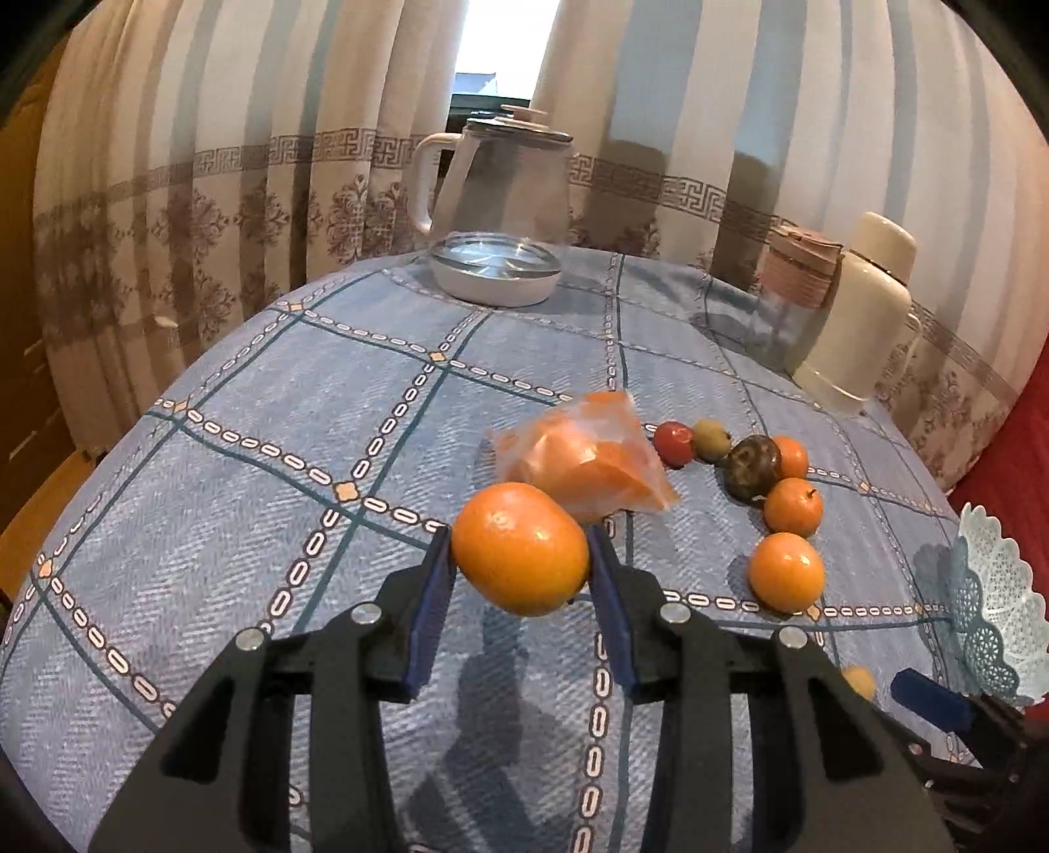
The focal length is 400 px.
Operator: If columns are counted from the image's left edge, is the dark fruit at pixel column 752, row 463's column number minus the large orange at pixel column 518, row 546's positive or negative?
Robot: positive
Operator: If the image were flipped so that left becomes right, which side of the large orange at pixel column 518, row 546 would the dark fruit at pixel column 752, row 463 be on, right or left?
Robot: left
